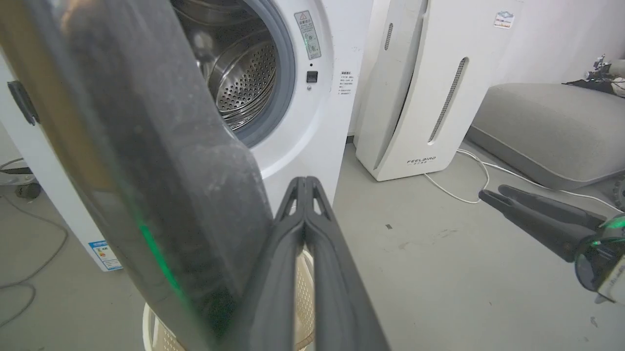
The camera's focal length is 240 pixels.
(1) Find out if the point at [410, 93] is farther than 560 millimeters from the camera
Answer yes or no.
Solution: Yes.
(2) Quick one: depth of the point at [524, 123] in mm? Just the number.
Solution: 1090
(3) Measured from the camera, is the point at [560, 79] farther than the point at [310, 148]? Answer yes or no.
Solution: Yes.
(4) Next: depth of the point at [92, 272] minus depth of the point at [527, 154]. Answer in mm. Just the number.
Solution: -512
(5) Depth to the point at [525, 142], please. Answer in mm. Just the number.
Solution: 1103
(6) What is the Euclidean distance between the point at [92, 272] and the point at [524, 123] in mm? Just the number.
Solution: 1733
